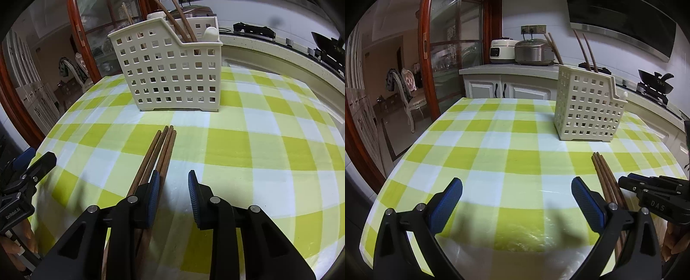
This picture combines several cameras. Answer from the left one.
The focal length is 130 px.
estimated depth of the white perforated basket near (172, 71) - 6 inches.
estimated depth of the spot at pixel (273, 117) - 7 inches.
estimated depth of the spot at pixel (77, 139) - 9 inches.
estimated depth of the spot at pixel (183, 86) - 7 inches.
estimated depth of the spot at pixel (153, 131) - 8 inches.
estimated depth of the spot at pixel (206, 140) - 7 inches.
